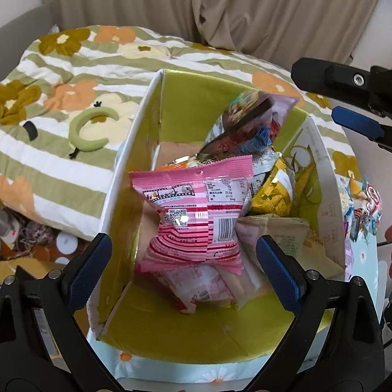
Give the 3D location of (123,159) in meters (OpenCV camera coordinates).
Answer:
(-0.061, -0.031, 0.145)

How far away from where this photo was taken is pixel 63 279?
60 millimetres

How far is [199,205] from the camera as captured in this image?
0.153 metres

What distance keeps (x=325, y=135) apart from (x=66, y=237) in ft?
4.443

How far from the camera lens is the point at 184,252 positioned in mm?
154

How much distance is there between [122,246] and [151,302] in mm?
76

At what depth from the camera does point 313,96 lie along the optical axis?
0.821 m

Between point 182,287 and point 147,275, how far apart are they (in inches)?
2.27

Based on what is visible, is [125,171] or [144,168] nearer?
[125,171]

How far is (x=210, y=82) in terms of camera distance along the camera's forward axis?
220mm

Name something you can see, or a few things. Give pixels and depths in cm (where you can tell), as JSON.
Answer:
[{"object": "purple snack bag", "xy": [248, 123]}, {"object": "green cardboard box", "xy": [185, 338], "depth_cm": 13.6}, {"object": "pink striped bag", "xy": [200, 217], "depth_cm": 14.9}, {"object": "gold bag", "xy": [272, 192], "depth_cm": 19.8}]

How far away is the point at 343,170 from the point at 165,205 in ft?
2.825

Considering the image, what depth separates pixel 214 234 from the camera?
15.1 centimetres

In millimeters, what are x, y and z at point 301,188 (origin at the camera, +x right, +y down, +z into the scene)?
(162, -9, 252)

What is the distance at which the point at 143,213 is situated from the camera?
0.248m

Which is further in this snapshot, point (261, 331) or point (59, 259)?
point (59, 259)

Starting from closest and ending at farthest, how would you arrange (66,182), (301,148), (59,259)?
1. (301,148)
2. (66,182)
3. (59,259)

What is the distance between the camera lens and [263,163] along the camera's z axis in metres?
0.222
